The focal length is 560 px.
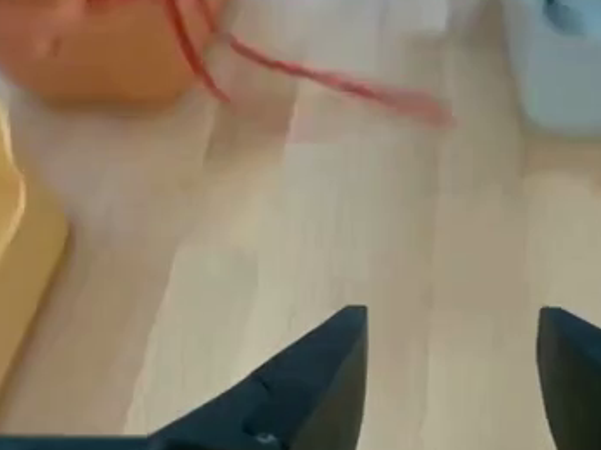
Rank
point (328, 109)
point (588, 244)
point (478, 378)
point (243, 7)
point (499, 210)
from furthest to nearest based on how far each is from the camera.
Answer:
point (243, 7) > point (328, 109) > point (499, 210) > point (588, 244) > point (478, 378)

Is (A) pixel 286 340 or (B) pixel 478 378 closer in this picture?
(B) pixel 478 378

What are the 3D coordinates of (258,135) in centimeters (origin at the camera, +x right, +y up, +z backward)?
(-2.3, 5.3, -34.9)

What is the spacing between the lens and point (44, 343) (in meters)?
0.303

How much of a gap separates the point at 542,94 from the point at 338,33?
0.509 ft

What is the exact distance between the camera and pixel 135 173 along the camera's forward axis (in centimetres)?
35.1

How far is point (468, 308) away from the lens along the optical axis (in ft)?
0.873

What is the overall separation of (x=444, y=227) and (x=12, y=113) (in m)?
0.286

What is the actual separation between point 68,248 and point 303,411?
0.962 ft

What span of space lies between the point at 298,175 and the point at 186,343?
110mm

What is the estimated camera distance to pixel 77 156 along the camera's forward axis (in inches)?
14.41

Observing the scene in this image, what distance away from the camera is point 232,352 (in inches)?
11.02

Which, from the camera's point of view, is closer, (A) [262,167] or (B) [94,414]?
(B) [94,414]

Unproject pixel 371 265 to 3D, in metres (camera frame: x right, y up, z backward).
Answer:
(0.037, -0.021, -0.289)

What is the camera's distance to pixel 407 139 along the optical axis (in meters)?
0.327

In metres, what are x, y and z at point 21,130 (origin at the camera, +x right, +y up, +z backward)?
(-0.171, 0.058, -0.386)

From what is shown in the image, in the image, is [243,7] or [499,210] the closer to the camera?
[499,210]

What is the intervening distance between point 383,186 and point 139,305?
14.2 centimetres

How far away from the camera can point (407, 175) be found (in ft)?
1.029

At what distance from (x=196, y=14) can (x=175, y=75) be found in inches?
1.60

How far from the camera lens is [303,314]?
283 millimetres

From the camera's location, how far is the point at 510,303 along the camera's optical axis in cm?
26.3

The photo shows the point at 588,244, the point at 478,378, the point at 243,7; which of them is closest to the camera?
the point at 478,378
